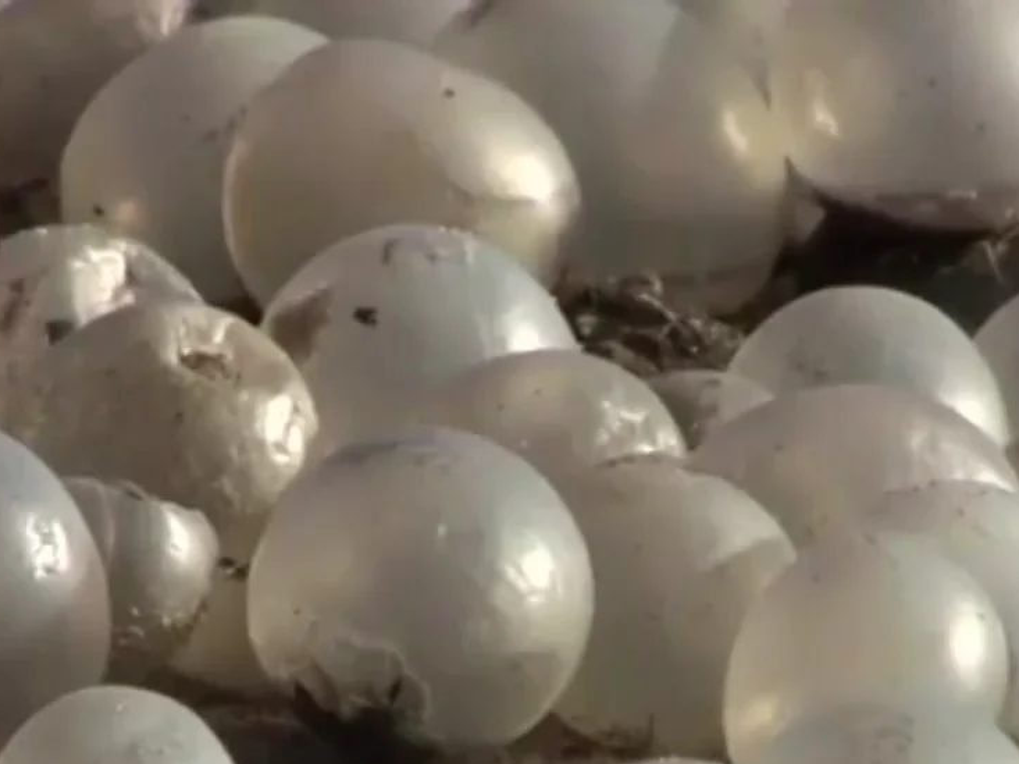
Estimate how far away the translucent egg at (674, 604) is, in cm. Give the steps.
Edge pixels: (674, 458), (674, 754)
Real size ≈ 6.2 cm
Size in pixels = 754 − 458 = 296 px
Focal length ≈ 17140 px
Depth = focal length × real size / size in pixels = 17140 × 6.2 / 296 = 359.0 cm
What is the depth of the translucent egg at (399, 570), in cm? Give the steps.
Edge pixels: (247, 589), (594, 589)
Real size ≈ 7.1 cm
Size in pixels = 594 − 247 = 347 px
Depth = focal length × real size / size in pixels = 17140 × 7.1 / 347 = 350.7 cm
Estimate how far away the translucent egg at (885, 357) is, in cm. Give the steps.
Edge pixels: (729, 362), (1008, 427)
Real size ≈ 6.1 cm
Size in pixels = √((1008 − 729)² + (427 − 362)²) = 286 px
Depth = focal length × real size / size in pixels = 17140 × 6.1 / 286 = 365.6 cm
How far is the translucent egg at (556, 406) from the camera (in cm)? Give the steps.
Edge pixels: (476, 365), (678, 458)
Real size ≈ 4.7 cm
Size in pixels = √((678 − 476)² + (458 − 365)²) = 222 px
Depth = focal length × real size / size in pixels = 17140 × 4.7 / 222 = 362.9 cm
